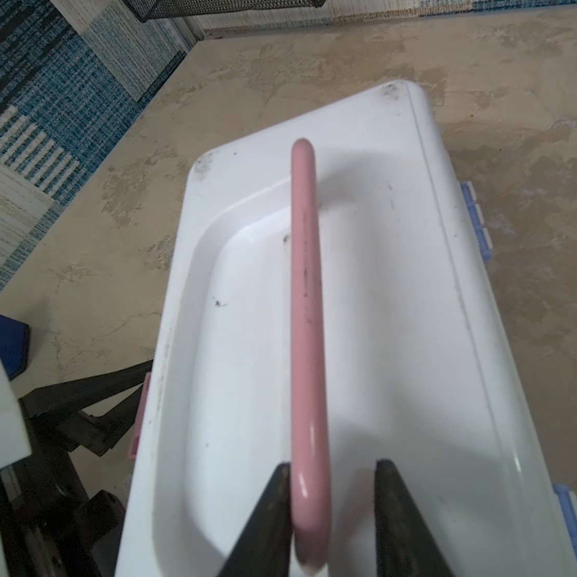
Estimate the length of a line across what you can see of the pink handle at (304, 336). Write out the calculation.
Real span ≈ 11.0 cm
Endpoints: (298, 140), (313, 572)
Span in the image = √((313 - 298)² + (572 - 140)²) = 432 px
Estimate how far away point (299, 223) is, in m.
0.101
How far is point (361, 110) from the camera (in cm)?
17.1
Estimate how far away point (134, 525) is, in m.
0.121
